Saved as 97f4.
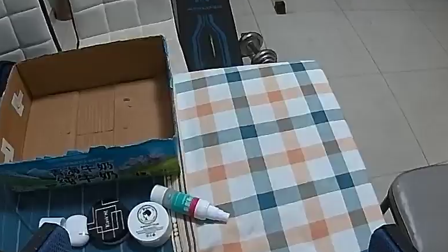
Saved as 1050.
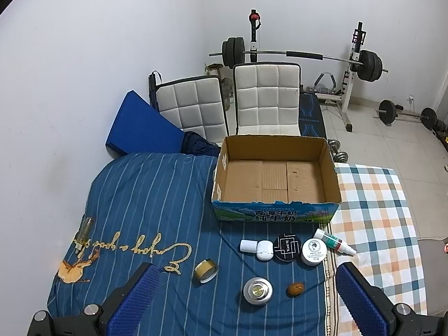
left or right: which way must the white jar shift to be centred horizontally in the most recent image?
left
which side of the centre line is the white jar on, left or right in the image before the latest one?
left
